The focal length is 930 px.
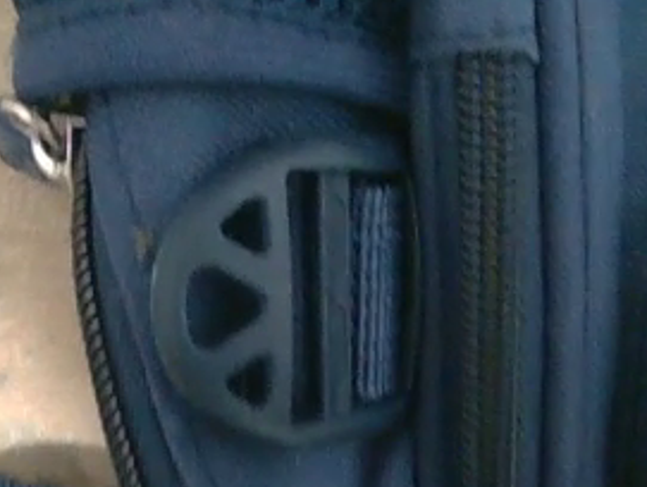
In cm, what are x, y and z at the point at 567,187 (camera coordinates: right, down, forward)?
(2.7, -0.6, 10.3)

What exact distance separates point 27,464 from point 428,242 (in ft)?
0.223

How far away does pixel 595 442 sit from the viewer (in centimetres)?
10.7

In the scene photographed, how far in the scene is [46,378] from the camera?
134mm

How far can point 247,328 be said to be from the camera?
0.096m

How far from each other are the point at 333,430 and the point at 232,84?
3.9 centimetres

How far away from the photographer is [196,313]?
0.097m

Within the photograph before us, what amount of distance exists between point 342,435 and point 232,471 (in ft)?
0.043

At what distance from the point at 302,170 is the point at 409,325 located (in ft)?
0.076

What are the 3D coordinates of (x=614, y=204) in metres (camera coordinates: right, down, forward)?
(0.033, -0.004, 0.107)

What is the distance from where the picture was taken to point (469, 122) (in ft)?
0.337

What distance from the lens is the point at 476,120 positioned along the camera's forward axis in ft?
0.337

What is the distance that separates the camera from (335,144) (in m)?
0.101

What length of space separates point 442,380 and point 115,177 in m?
0.044

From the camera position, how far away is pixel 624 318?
0.113m

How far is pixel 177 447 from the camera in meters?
0.096

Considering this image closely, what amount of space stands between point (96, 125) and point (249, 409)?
0.107ft

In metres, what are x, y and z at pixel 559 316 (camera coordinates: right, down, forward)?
(0.027, 0.008, 0.105)
